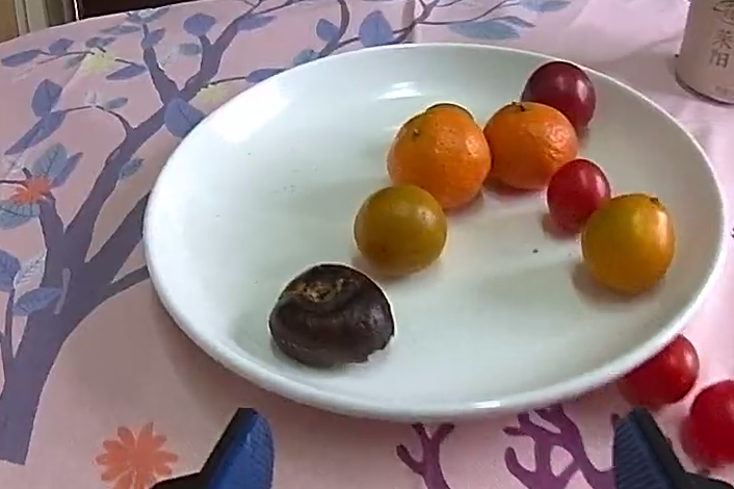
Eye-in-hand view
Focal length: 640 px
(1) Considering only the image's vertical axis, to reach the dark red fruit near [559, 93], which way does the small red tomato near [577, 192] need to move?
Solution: up
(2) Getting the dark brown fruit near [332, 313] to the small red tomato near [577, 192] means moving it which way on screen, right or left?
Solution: right
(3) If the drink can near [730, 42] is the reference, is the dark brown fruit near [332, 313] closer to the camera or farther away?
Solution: closer
